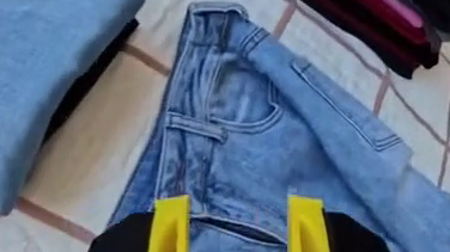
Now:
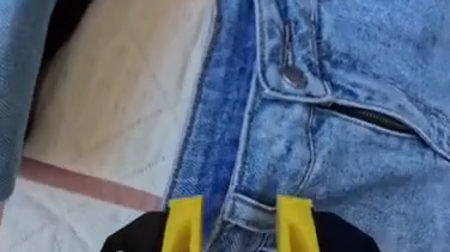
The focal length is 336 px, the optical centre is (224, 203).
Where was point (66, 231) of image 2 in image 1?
[34, 247]
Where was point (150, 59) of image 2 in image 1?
[107, 148]
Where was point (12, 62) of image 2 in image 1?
[26, 144]
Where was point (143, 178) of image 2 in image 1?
[90, 223]
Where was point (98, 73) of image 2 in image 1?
[73, 152]
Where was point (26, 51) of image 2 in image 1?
[34, 139]
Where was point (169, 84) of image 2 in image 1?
[116, 167]
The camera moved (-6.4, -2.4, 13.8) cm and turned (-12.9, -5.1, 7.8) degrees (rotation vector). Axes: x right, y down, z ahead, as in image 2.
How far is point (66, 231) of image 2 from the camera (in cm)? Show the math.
Same point in image 1: (34, 247)
Lens distortion: too large to triangulate
Depth by eye ≈ 23.8 cm
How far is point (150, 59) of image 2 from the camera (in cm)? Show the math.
Same point in image 1: (107, 148)
Lens distortion: too large to triangulate
Depth by eye ≈ 24.1 cm
